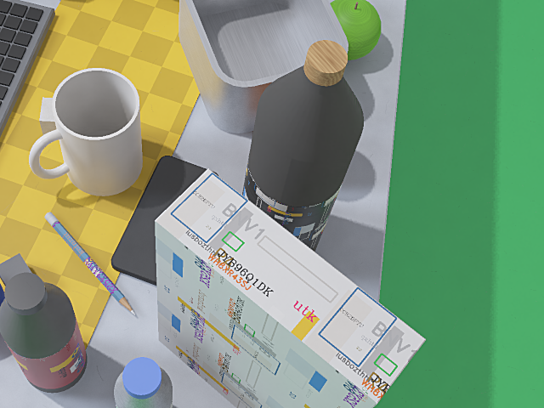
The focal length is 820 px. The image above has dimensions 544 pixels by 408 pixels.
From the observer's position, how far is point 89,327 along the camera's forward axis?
2.625 ft

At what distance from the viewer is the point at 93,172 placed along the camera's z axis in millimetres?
822

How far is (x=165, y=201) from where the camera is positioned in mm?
863

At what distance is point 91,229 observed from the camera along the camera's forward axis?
0.848 meters

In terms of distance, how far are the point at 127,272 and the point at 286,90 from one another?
0.294m

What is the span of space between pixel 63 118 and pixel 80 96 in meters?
0.028

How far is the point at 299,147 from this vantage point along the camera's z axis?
2.097 ft

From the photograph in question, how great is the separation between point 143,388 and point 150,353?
0.170 meters

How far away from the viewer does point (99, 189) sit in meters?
0.854

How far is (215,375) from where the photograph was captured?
29.52 inches

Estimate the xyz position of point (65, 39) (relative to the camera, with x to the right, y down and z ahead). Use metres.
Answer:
(-0.242, -0.193, 0.954)

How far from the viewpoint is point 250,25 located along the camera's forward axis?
3.248 ft

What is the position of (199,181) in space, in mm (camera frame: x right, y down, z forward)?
(-52, -16, 581)

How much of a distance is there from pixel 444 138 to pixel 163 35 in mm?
864

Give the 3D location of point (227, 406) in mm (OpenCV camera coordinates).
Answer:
(-43, 194, 783)

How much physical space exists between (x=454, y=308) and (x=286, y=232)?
1014mm

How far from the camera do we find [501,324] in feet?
4.957
